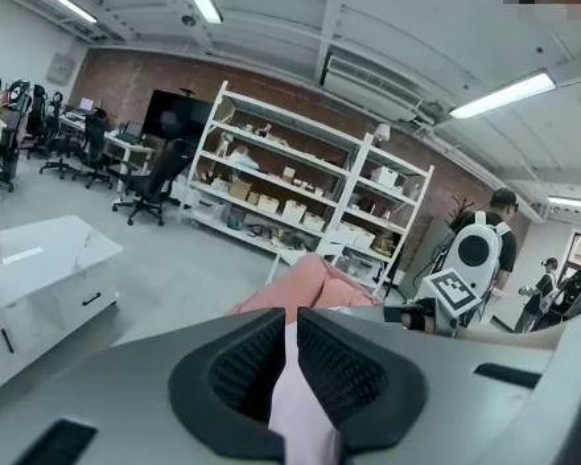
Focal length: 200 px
Input: How far into the scene is the surface at column 443, row 69, counting from the camera?
Output: Roughly 5.0ft from the viewpoint.
Input: Is the surface at column 285, row 225 nearer to the camera than the surface at column 312, row 163, or the other way round?
Output: The nearer one is the surface at column 312, row 163.
Input: Depth ordering question: the surface at column 192, row 259 in front of the surface at column 346, row 114 relative to the camera?
Output: yes
Input: camera to the surface at column 135, row 260 distance pls
Output: Depth: 5.4ft.
Input: Is it more than 6.2ft from the camera to the surface at column 370, row 251?
Output: yes
Input: Can you estimate how far the surface at column 312, row 163 is from the surface at column 370, row 251?
Output: approx 5.1ft
Input: Taking depth into account, what's the distance between the surface at column 192, row 259 and the surface at column 285, row 225?
Output: They're about 5.5ft apart.
